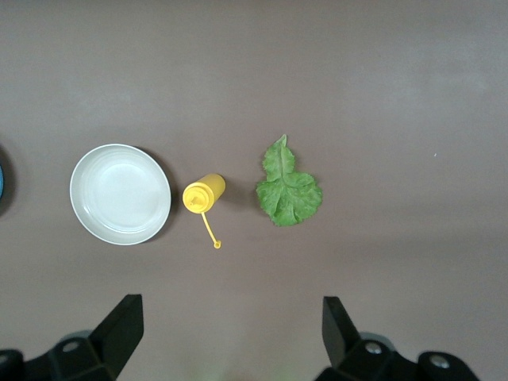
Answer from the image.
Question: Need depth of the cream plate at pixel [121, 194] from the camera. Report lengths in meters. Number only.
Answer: 0.603

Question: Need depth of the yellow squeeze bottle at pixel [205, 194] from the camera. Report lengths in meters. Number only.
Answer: 0.446

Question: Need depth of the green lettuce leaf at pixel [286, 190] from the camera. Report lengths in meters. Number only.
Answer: 0.575

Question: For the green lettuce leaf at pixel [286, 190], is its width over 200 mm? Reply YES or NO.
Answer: NO

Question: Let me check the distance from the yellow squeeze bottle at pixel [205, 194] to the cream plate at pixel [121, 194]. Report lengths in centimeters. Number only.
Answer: 24.8

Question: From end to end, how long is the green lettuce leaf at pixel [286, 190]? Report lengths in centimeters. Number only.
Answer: 14.4

